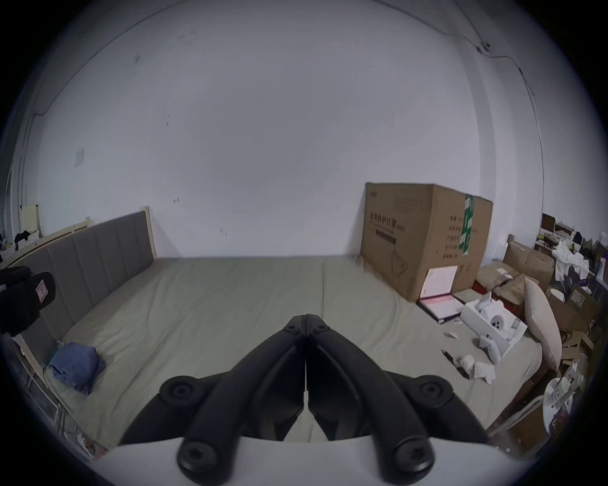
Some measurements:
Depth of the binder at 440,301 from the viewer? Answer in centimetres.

The camera is 62.4 centimetres from the binder at 440,301.

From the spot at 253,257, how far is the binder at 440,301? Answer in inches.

The distance is about 42.2 inches.

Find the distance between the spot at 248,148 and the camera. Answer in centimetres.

The camera is 95.1 centimetres from the spot at 248,148.

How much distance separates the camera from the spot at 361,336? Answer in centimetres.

Maybe 49.7 centimetres.

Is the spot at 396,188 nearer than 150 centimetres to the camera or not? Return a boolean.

true

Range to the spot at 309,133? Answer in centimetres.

The depth is 96.7 centimetres.

